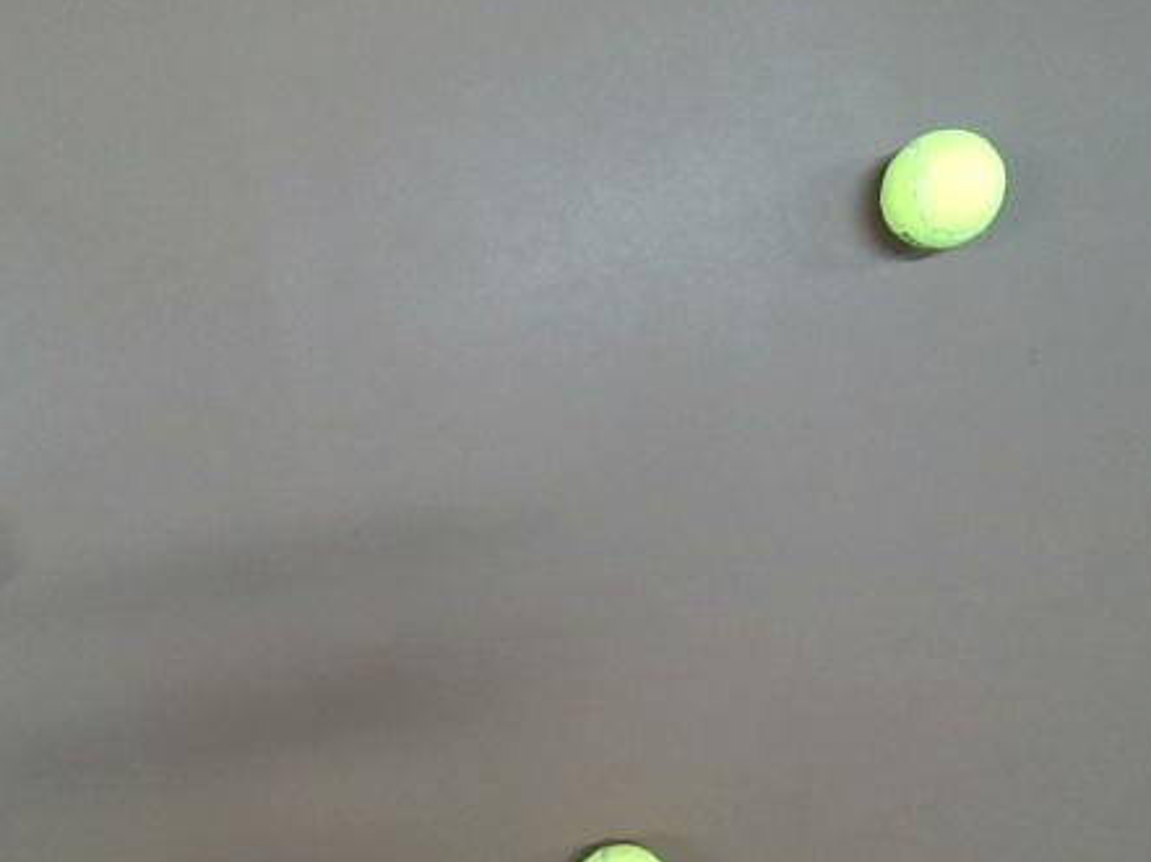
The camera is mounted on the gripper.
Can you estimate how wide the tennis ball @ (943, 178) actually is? about 6.5 cm
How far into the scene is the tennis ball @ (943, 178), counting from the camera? about 56.0 cm
